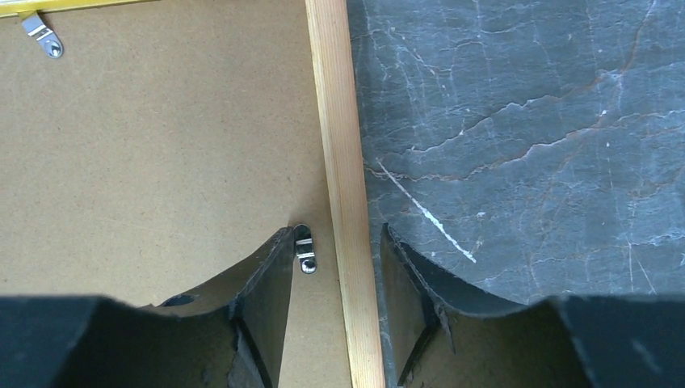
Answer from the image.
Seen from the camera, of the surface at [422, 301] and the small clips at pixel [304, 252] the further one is the small clips at pixel [304, 252].
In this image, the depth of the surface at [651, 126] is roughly 15 centimeters.
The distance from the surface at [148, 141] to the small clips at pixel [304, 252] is 9 centimeters.
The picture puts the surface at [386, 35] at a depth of 15 centimeters.
